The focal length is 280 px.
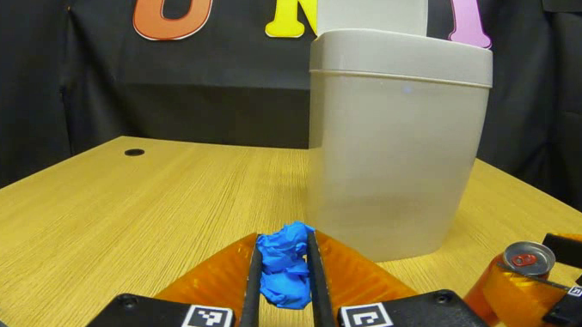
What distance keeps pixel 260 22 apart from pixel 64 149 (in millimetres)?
789

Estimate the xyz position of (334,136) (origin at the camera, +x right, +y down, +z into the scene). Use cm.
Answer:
(4.0, -2.7, 24.8)

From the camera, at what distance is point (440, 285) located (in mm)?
261

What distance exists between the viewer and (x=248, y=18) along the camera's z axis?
2.122ft

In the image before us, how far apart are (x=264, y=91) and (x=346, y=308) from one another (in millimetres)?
676

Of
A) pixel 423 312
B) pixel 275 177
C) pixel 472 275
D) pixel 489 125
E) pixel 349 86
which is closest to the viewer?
pixel 423 312

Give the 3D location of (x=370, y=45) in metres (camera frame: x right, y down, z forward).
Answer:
(0.067, -0.109, 0.199)

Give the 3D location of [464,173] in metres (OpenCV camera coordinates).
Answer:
(0.191, 0.021, 0.262)

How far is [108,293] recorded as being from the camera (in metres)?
0.212

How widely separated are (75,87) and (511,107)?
4.600ft

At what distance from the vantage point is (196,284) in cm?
9.5

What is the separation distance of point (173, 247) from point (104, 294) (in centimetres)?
12.3

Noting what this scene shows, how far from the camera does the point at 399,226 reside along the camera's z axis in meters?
0.285

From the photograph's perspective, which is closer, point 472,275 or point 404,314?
point 404,314

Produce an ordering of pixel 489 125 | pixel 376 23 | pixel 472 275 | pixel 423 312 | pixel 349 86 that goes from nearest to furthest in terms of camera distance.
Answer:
pixel 423 312 < pixel 349 86 < pixel 472 275 < pixel 376 23 < pixel 489 125

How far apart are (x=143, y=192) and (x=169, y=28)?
0.555m

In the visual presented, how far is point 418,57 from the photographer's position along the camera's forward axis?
20.1 cm

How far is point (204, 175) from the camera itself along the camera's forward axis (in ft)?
1.745

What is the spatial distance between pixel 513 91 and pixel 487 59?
67.2cm

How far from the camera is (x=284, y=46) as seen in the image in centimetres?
67.1

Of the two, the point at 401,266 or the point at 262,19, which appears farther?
the point at 262,19

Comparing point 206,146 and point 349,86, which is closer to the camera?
point 349,86

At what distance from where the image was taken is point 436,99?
219 millimetres
